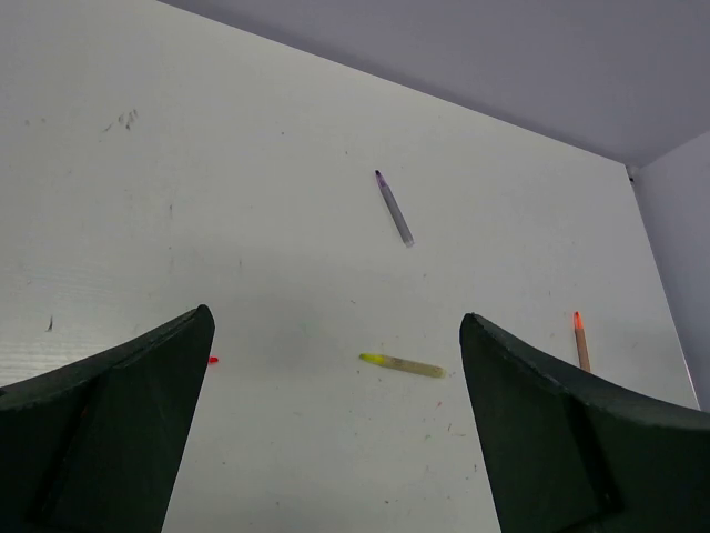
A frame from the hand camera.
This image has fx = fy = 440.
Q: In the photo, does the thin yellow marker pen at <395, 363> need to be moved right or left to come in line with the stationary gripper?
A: left
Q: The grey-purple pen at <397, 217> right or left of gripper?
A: right
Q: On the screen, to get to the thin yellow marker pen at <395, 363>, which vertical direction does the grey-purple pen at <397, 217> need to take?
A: down
